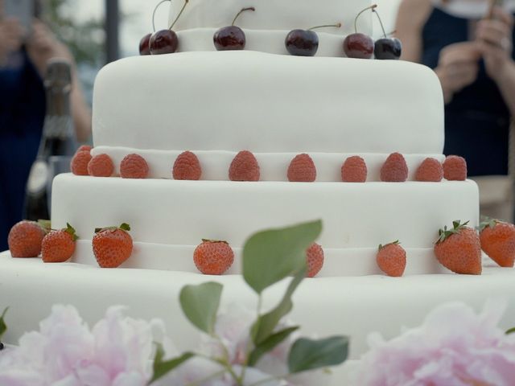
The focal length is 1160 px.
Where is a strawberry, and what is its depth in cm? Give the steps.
Position in the image: (459, 249)
Edge pixels: (446, 226), (474, 274)
Size in the image = √((474 - 446)² + (274 - 226)²) = 56 px
True size ≈ 4.5 cm
Depth = focal length · true size / size in the image = 1160 · 4.5 / 56 = 93.2 cm
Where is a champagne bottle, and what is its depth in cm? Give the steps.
Position in the image: (52, 141)
Edge pixels: (36, 219), (65, 60)
Size in the image = √((65 - 36)² + (219 - 60)²) = 162 px
True size ≈ 20.0 cm
Depth = focal length · true size / size in the image = 1160 · 20.0 / 162 = 143.2 cm
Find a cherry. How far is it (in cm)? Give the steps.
Position in the image: (304, 41)
Edge pixels: (286, 49), (340, 26)
Size in the image = √((340 - 286)² + (49 - 26)²) = 59 px
True size ≈ 4.9 cm
Depth = focal length · true size / size in the image = 1160 · 4.9 / 59 = 96.3 cm
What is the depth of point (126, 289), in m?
0.87
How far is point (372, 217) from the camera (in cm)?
91.9
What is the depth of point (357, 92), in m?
0.95
